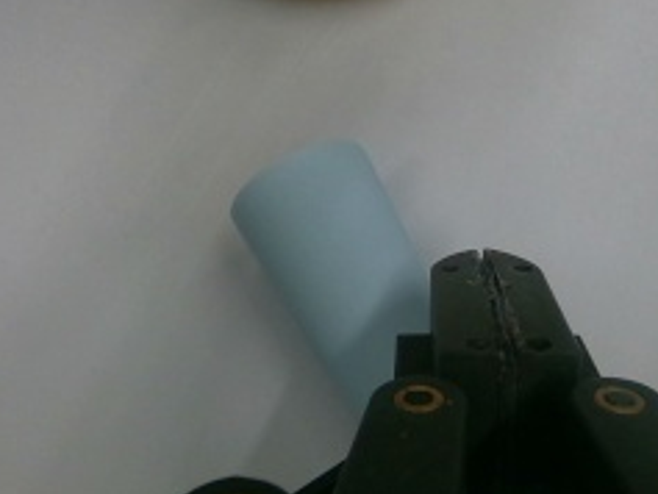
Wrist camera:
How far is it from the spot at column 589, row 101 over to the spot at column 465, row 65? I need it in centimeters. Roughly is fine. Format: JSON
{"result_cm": 3}

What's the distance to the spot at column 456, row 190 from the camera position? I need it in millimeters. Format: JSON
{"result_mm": 140}

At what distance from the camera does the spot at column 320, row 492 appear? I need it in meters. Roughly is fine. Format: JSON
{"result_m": 0.06}

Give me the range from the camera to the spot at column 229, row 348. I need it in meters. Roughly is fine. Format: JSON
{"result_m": 0.14}

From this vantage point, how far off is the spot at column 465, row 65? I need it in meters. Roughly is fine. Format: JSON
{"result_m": 0.15}

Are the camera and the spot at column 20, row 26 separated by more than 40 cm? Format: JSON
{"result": false}

